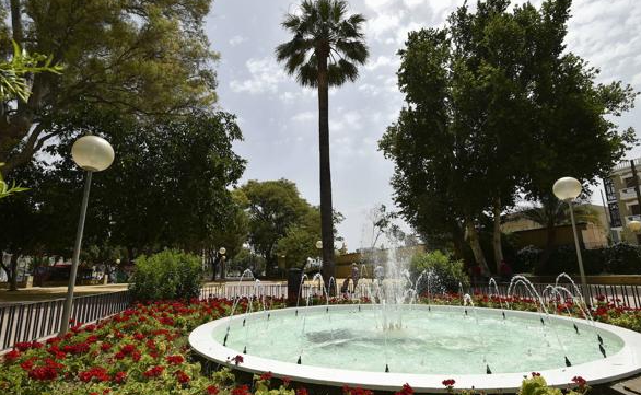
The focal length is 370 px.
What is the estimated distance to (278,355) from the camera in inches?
237

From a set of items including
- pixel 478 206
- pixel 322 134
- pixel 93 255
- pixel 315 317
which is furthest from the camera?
pixel 93 255

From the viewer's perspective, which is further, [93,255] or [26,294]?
[93,255]

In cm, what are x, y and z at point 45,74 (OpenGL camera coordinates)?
(-1264, 563, -1713)

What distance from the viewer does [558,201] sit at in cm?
3231

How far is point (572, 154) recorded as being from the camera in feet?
67.0

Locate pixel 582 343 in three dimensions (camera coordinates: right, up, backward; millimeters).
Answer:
(4478, -2487, -6346)

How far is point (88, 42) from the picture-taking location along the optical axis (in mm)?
15325

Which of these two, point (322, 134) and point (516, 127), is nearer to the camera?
point (322, 134)

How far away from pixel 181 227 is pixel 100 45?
922cm

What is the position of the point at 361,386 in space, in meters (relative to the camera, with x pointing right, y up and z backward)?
(0.42, -1.92, -3.77)

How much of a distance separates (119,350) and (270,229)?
47783mm

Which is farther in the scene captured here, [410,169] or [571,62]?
[410,169]

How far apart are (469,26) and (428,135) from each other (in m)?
8.33

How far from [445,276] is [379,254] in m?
33.7

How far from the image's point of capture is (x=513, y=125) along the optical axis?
21124 mm

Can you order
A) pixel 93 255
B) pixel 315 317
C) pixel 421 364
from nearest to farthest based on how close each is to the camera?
pixel 421 364, pixel 315 317, pixel 93 255

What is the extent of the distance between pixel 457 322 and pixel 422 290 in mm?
7857

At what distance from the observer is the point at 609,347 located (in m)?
5.97

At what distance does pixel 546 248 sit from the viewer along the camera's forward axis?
2581 centimetres

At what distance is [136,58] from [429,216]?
19.0 metres

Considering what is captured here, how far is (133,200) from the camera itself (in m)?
19.4

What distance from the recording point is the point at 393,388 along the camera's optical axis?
146 inches
